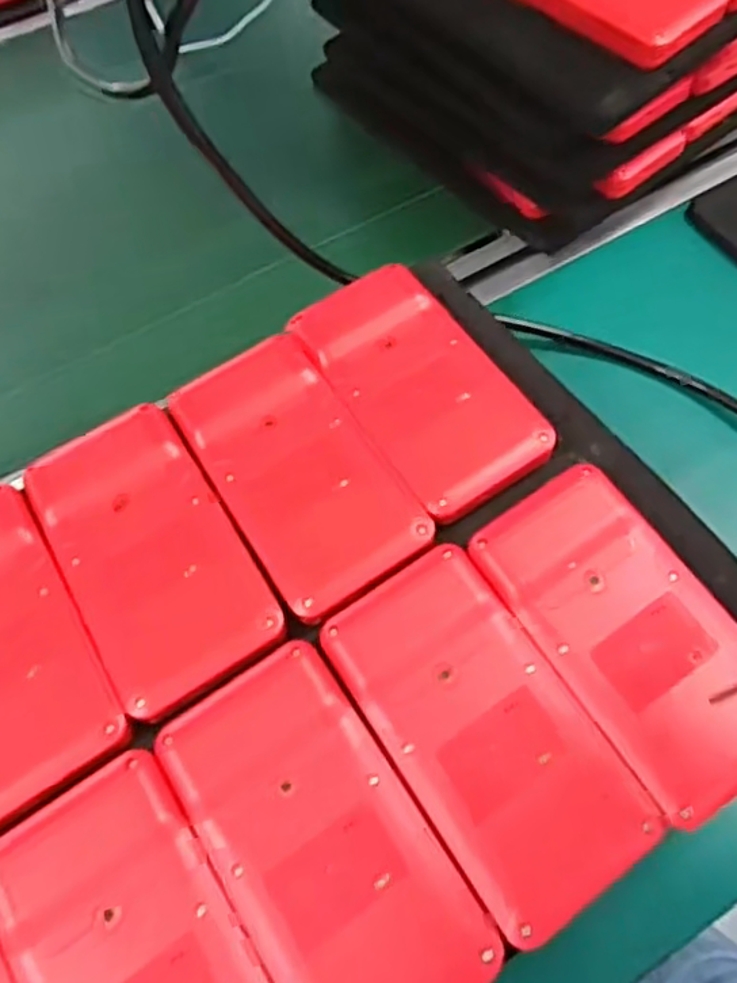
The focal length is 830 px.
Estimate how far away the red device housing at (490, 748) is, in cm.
28.1
